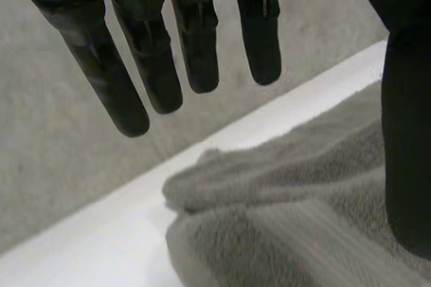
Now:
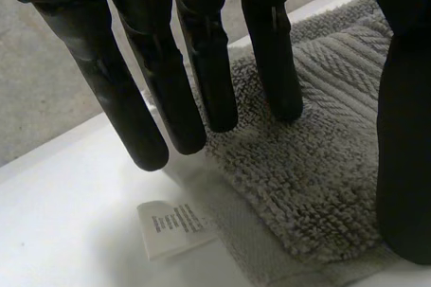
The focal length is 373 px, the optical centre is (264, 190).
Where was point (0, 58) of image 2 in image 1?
[40, 146]
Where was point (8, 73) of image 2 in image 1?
[46, 158]
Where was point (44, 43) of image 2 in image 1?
[77, 131]
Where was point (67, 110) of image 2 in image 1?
[93, 186]
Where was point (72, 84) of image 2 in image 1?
[98, 164]
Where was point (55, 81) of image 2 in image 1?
[84, 163]
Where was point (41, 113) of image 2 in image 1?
[70, 190]
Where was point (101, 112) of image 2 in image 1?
[122, 187]
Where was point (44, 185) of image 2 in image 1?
[80, 272]
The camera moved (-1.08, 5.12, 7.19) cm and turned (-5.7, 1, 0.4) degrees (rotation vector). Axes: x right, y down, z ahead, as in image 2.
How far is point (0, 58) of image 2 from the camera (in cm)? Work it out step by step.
Match in image 1: (40, 146)
Lens distortion: small
Corrected for the turn = (40, 146) rotated by (5.7, -1, -0.4) degrees = (27, 109)
Disparity in y = 109 − 58 = 51 px
Pixels from centre = 109 − 190 = -81 px
Depth = (focal length × move down − pixels from centre × move ahead) ÷ disparity = (373 × 5.12 − (-81) × 7.19) ÷ 51 = (1909.76 − (-582.39)) ÷ 51 = 2492.15 ÷ 51 = 48.9 cm
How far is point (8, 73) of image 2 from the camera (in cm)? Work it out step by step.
Match in image 1: (46, 158)
Lens distortion: small
Corrected for the turn = (46, 158) rotated by (5.7, -1, -0.4) degrees = (34, 121)
Disparity in y = 121 − 73 = 48 px
Pixels from centre = 121 − 190 = -69 px
Depth = (focal length × move down − pixels from centre × move ahead) ÷ disparity = (373 × 5.12 − (-69) × 7.19) ÷ 48 = (1909.76 − (-496.11)) ÷ 48 = 2405.87 ÷ 48 = 50.1 cm
